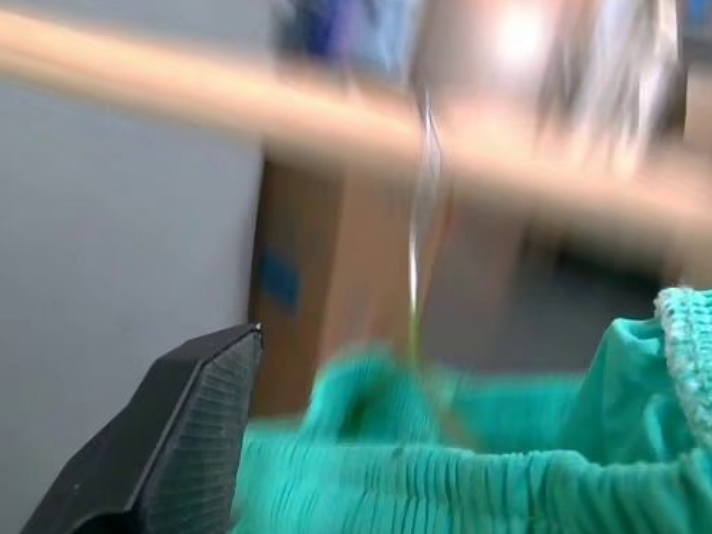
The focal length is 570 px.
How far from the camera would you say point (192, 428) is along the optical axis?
7.4 centimetres

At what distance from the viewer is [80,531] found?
0.194 ft

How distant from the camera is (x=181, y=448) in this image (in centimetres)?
7.0

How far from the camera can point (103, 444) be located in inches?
2.77

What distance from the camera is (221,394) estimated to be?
0.09 meters

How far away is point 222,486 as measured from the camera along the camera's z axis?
0.285ft

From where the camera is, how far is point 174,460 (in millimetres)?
69

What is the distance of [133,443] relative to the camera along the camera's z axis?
0.07 meters

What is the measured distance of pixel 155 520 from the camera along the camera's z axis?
0.06 metres
